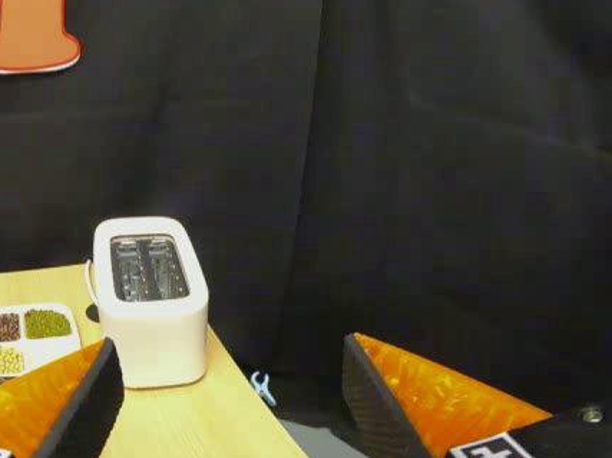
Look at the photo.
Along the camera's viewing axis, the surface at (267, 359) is 1.258 metres out.
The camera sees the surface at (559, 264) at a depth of 0.666 metres.
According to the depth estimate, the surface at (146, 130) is 0.806 metres from the camera.
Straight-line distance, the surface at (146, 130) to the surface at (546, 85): 0.690 metres.
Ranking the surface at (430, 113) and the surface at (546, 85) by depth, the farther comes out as the surface at (430, 113).
